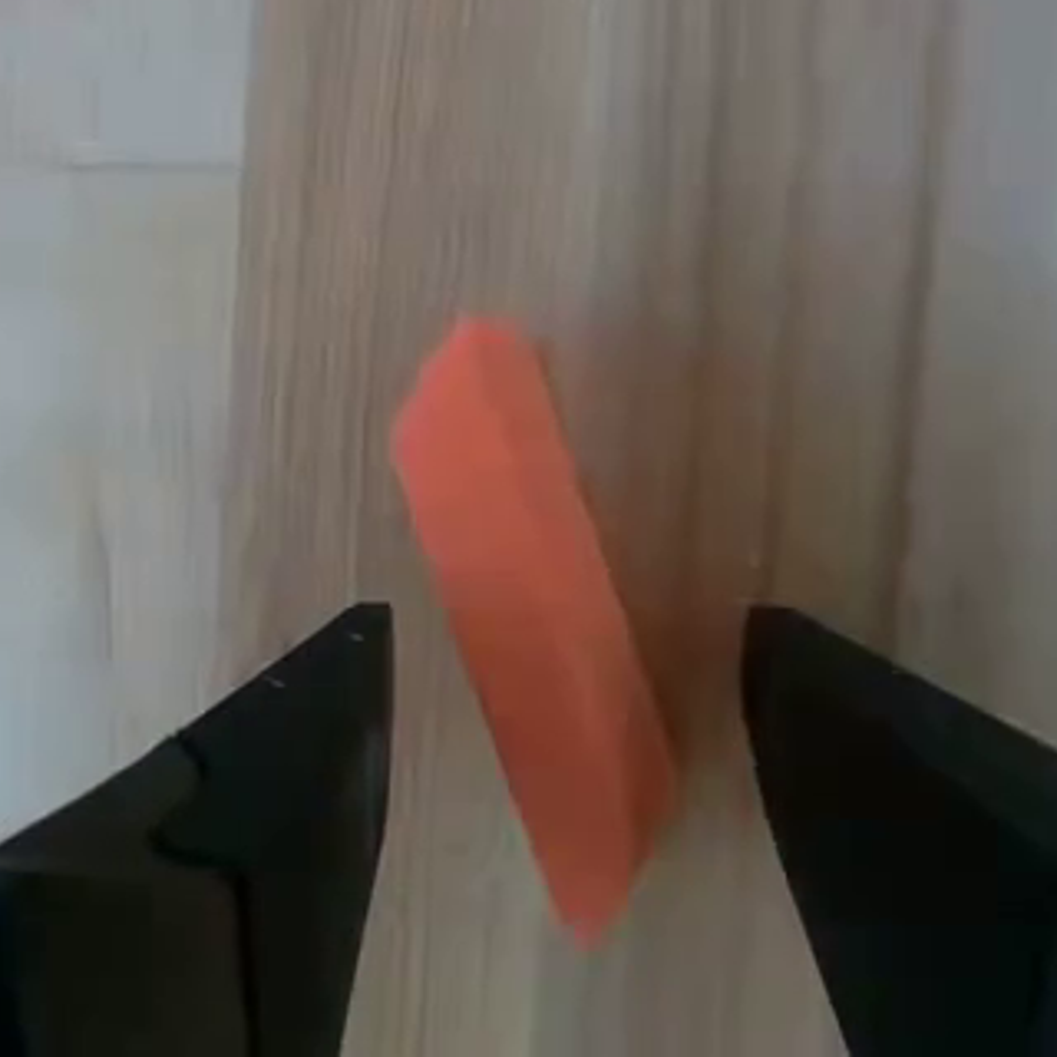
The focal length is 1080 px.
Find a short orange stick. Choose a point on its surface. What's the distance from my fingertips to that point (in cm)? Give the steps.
Where the fingertips would meet: pixel (574, 650), depth: about 10.9 cm
Short orange stick: pixel (536, 662), depth: about 10.5 cm
Ahead = object depth - fingertip depth = 10.5 - 10.9 = -0.4 cm
Right of the fingertips: about -0.4 cm
Down from the fingertips: about 0.1 cm
Distance = sqrt(ahead^2 + right^2 + down^2) = sqrt((-0.4)^2 + (-0.4)^2 + 0.1^2) = 0.6 cm
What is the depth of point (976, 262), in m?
0.100
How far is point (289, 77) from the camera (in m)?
0.123
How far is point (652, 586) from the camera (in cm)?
11.2
